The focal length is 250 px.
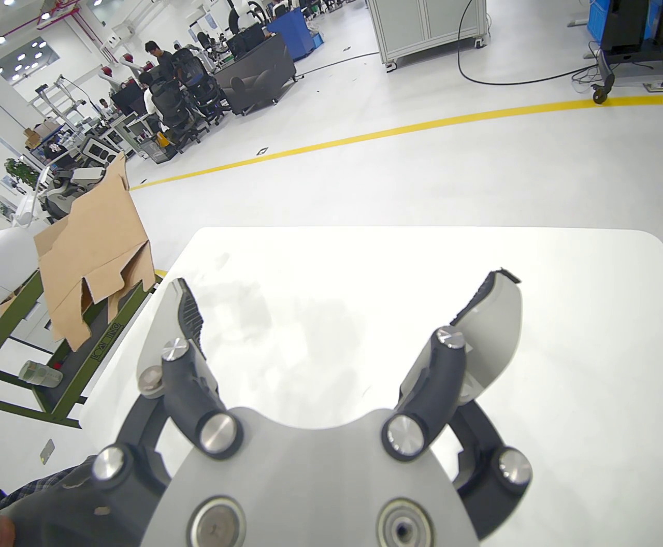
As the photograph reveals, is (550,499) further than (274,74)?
No

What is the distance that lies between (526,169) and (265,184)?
1825 millimetres

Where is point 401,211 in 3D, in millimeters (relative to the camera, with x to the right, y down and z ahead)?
(436, -292, 1352)

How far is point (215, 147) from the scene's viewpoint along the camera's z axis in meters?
3.34

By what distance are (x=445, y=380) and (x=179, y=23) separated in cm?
728.2

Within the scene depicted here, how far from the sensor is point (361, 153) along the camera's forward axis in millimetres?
1845

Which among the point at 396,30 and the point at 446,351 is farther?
the point at 396,30

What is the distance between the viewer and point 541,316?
0.30m

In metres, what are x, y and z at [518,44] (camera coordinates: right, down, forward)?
(1.729, -1.925, 1.921)

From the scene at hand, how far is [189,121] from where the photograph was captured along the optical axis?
3495mm

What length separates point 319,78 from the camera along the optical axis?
3.37 m

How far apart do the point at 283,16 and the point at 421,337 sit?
5.27 metres

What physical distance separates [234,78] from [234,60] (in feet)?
0.61

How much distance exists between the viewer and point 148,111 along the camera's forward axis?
3.01m

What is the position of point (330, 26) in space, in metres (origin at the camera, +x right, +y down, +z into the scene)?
(0.211, -5.047, 4.940)

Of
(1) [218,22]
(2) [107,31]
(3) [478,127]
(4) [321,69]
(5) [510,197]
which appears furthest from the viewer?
(2) [107,31]

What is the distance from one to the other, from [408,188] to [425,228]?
1101 mm

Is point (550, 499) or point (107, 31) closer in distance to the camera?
point (550, 499)

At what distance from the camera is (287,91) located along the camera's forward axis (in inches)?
140.27

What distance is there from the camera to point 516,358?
0.29m

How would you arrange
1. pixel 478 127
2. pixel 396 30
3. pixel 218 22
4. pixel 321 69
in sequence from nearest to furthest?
pixel 478 127, pixel 396 30, pixel 218 22, pixel 321 69

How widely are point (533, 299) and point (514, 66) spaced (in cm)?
245.9

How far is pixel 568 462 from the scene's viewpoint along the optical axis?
0.720ft
